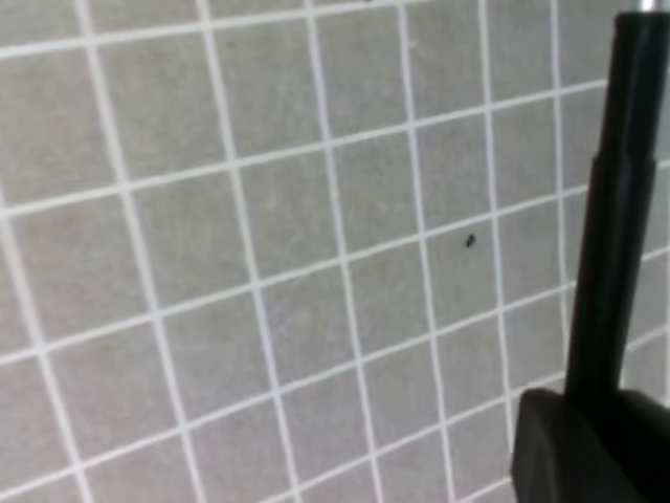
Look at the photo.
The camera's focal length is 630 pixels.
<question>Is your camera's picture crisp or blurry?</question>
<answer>The picture is somewhat blurry, with soft edges and little fine detail.</answer>
<question>How distant is pixel (410, 437) from the point at (617, 210)? Round it.</question>
<answer>Roughly 23 centimeters in a straight line.</answer>
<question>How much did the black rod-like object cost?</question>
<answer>I can't tell its price from a photo.</answer>
<question>how much behind pixel (45, 401) is pixel (443, 294)
Round it.</question>
<answer>by 7 centimeters</answer>
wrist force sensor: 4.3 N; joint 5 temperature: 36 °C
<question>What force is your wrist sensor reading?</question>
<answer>My wrist force sensor is reading 4.3 N.</answer>
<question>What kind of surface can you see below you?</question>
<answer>Grey tiles with pale grid lines.</answer>
